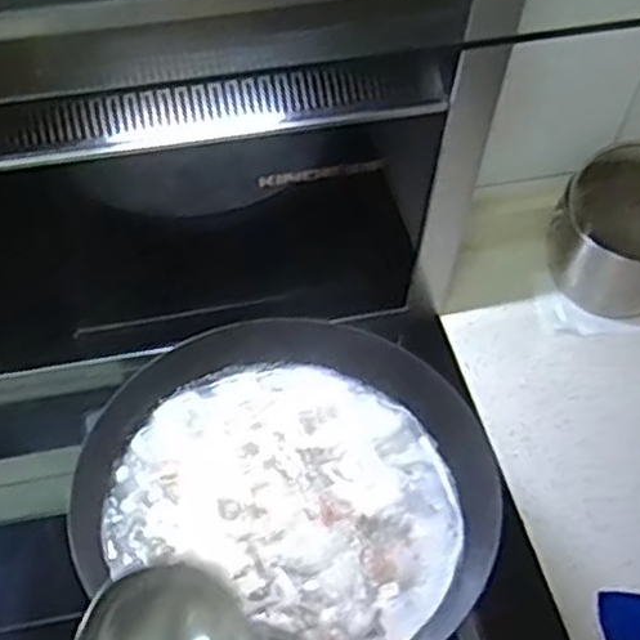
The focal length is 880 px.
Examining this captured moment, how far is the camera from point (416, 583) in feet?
2.161

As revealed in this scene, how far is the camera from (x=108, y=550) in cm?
66.3

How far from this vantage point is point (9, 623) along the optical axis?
732 millimetres

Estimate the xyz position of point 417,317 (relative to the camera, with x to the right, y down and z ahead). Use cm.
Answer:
(10.0, 0.0, 92.5)

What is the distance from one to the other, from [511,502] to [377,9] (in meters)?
0.440

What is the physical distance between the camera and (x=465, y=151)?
78.4 centimetres

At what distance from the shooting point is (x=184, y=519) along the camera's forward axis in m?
0.683

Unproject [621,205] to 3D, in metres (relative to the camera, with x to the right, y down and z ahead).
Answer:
(0.297, -0.111, 0.902)

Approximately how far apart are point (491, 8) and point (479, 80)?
96mm

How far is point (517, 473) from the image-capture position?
82.2 cm

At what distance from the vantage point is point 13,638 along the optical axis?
723mm

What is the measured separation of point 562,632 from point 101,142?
547 millimetres

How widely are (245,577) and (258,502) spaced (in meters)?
0.061

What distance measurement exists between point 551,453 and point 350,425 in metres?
0.216

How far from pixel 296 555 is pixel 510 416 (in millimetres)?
286

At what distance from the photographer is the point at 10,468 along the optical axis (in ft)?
2.755

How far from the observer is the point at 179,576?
45.7cm

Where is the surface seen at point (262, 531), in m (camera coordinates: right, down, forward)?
(-0.046, 0.168, 0.681)

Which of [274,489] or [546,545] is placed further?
[546,545]
